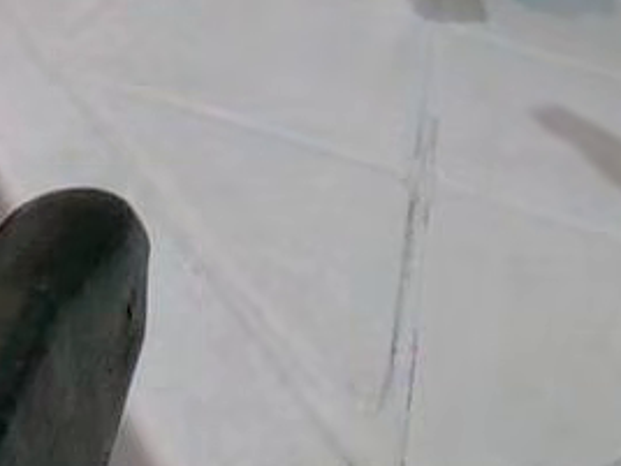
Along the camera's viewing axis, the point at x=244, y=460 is 161 millimetres out.
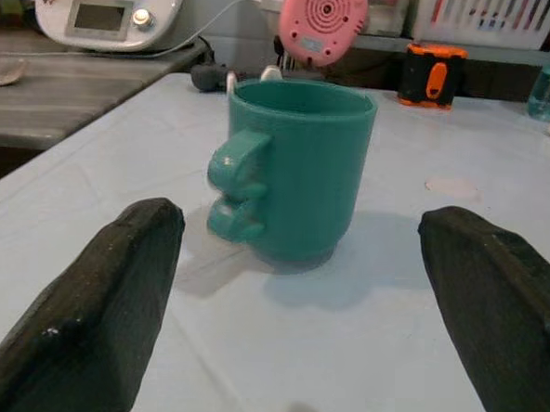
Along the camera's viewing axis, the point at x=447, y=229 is 88 millimetres out.
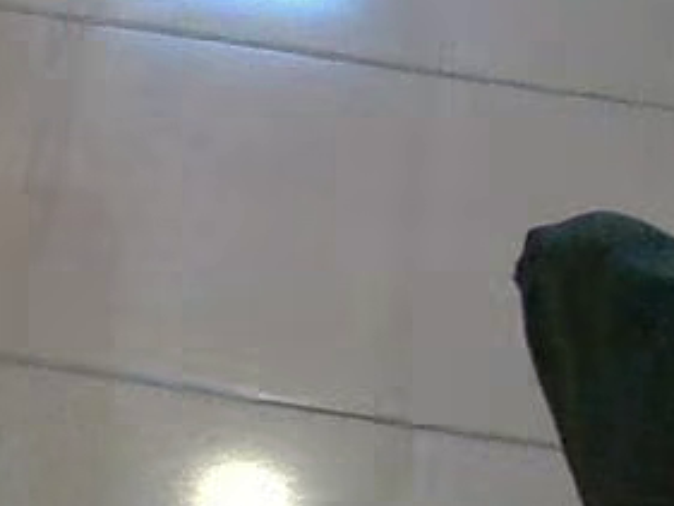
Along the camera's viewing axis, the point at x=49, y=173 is 771 millimetres out.
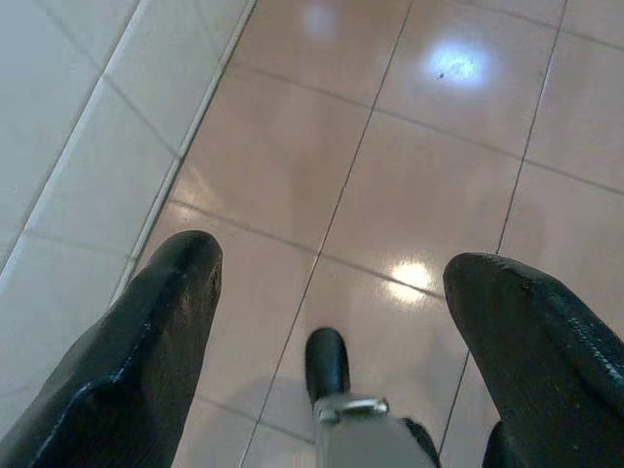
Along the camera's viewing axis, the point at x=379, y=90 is 744 millimetres out.
